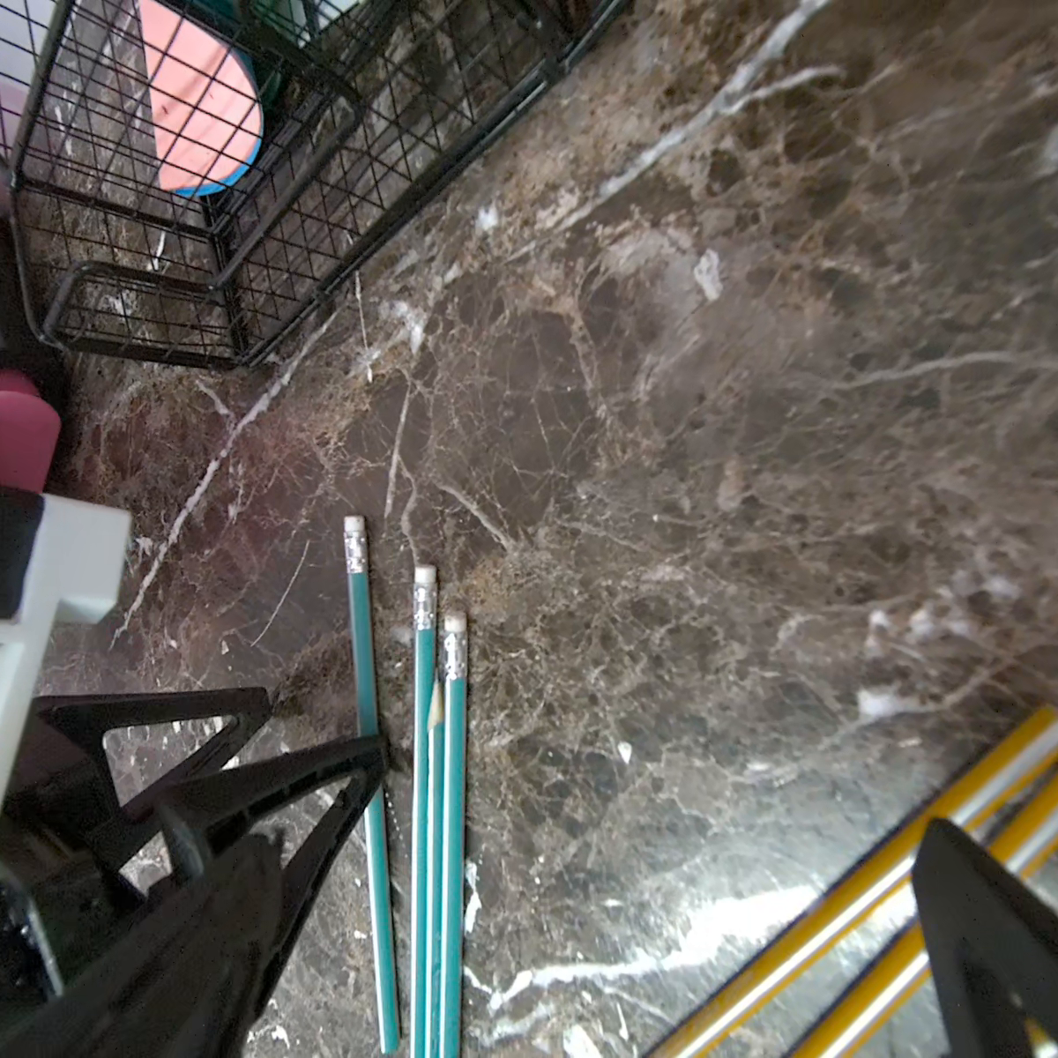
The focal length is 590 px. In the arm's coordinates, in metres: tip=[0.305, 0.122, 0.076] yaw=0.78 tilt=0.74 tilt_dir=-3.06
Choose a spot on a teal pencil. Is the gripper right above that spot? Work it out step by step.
Teal pencil: at (351, 523)
Going straight down, the gripper lands at: (736, 747)
Offset right in the image ≈ -0.146 m
Offset up in the image ≈ 0.052 m
Image right, in the arm's axes = (cos(yaw), sin(yaw)) = (cos(0.78), sin(0.78)) = (0.711, 0.703)
Image up, in the arm's axes = (-sin(yaw), cos(yaw)) = (-0.703, 0.711)
Move = offset right · image right + offset up · image up = -0.146 · (0.711, 0.703) + 0.052 · (-0.703, 0.711) = (-0.140, -0.066) m
Target = tip + move = (0.305, 0.122) + (-0.140, -0.066) = (0.165, 0.056) m
Length of the move = √((-0.140)² + (-0.066)²) = 0.155 m
Lined up (within 0.02 m)? 0.155 ≥ 0.02, so no
